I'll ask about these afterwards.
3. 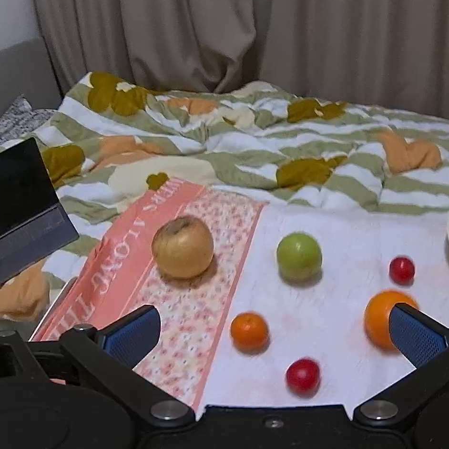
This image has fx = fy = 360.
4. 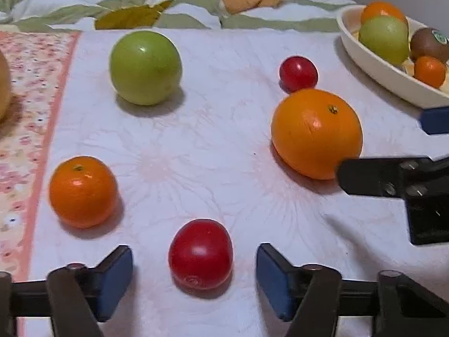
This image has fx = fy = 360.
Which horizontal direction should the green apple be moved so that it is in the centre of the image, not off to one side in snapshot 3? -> left
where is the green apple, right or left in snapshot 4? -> left
